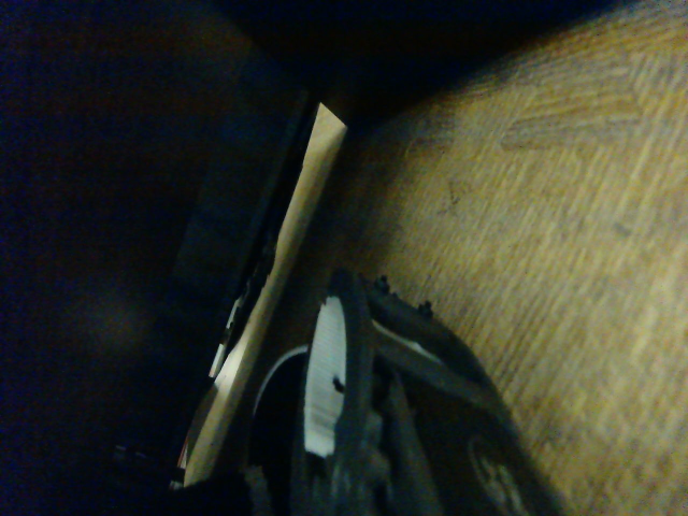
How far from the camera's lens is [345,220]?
188mm

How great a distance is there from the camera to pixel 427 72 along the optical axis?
145mm

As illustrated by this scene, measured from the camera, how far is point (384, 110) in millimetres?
198

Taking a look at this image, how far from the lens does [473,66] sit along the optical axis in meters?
0.118

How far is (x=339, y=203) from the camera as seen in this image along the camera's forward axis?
0.214 meters

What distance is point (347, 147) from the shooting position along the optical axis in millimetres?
249

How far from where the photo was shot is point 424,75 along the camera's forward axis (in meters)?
0.148
